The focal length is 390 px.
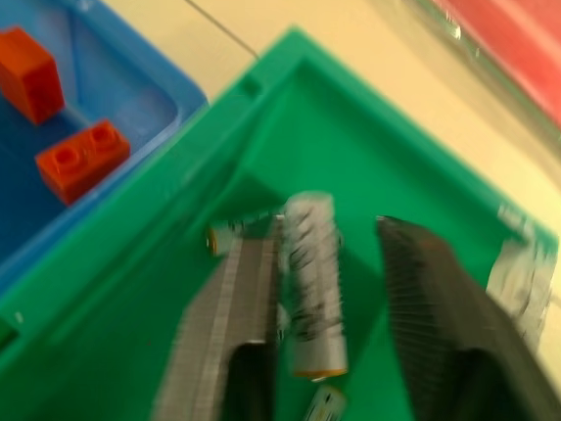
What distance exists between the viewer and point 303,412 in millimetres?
154

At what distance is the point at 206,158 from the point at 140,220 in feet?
0.088

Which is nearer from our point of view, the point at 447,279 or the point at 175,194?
the point at 447,279

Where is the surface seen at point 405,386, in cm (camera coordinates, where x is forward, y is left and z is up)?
(7.7, -2.5, -3.5)

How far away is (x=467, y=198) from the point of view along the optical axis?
0.141 m

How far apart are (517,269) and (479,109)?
169 millimetres

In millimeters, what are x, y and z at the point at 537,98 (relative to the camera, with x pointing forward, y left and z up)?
(275, -183, 80)

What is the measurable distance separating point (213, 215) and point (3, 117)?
103 mm

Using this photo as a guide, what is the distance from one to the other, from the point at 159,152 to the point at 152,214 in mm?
18

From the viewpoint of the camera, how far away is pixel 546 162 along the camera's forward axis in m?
0.280

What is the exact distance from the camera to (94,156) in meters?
0.149

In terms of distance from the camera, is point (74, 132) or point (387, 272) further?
point (74, 132)

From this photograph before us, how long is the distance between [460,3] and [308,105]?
0.718 feet

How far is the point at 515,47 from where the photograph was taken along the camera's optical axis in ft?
0.940

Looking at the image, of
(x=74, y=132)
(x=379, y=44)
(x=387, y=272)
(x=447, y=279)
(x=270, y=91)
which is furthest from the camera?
(x=379, y=44)

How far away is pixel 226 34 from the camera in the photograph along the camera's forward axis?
22.3cm

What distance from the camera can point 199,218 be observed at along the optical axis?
165 millimetres

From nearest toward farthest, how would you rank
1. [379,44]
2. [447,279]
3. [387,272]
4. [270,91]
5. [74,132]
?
[447,279] < [387,272] < [270,91] < [74,132] < [379,44]

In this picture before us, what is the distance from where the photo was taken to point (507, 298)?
140 millimetres

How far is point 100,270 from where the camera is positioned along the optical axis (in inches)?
3.75

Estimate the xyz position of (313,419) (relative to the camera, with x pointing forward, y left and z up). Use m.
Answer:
(0.152, -0.013, -0.082)

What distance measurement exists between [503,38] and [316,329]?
282 mm
